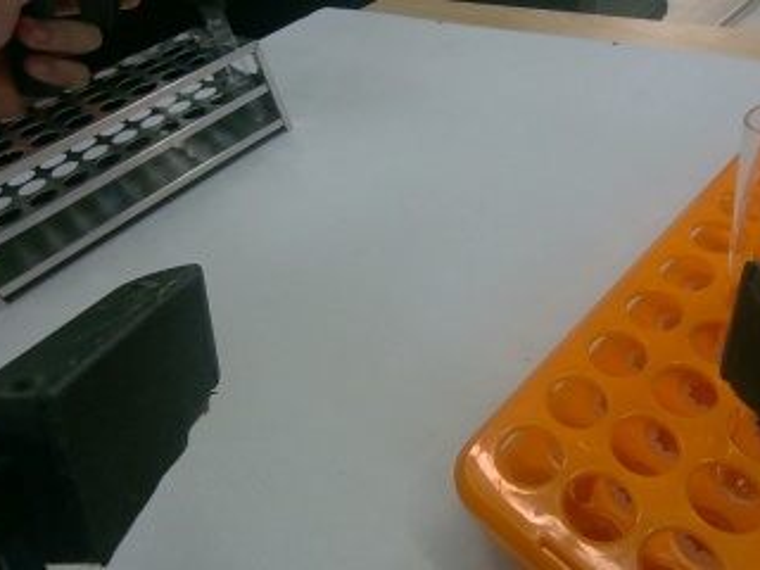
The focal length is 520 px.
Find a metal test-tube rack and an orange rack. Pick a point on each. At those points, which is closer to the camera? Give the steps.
Metal test-tube rack: pixel (172, 122), depth ~ 37.6 cm
Orange rack: pixel (625, 473), depth ~ 13.7 cm
Depths: 13.7 < 37.6
Closer: orange rack
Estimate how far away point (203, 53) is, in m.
0.383
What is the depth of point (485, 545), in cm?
17.8
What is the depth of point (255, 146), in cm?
41.8
